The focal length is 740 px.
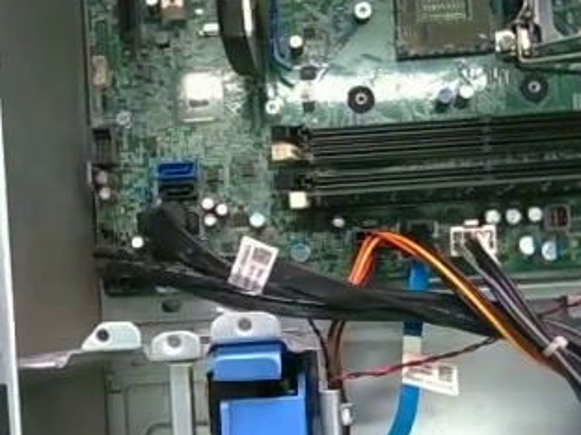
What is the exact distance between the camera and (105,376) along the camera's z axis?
13.18 inches

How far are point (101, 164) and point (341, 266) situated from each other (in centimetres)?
11.4

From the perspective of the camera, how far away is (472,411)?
33.2 centimetres

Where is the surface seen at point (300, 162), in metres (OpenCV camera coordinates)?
(0.004, -0.023, 0.322)

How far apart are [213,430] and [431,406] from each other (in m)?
0.175

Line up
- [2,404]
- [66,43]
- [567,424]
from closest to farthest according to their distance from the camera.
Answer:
[2,404]
[66,43]
[567,424]

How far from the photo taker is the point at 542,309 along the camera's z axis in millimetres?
326

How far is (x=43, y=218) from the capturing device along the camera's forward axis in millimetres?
254

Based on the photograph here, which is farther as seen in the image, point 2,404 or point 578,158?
point 578,158

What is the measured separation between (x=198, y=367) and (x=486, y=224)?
0.554 ft

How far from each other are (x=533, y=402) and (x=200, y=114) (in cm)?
19.9

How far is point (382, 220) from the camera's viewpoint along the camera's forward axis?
323 millimetres

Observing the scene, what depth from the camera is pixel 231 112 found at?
335 mm

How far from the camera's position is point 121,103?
33.6 cm

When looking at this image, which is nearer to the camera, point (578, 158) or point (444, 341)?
point (444, 341)

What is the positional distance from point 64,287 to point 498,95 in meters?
0.200

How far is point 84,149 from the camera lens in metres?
0.315

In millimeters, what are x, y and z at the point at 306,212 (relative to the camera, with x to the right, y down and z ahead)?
(7, -1, 327)

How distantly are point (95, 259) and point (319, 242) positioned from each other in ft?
0.316

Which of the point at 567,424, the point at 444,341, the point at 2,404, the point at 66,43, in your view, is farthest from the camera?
the point at 567,424

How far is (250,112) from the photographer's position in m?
0.335

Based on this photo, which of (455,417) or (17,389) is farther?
(455,417)

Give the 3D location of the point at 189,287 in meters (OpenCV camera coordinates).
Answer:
(-0.038, 0.026, 0.274)
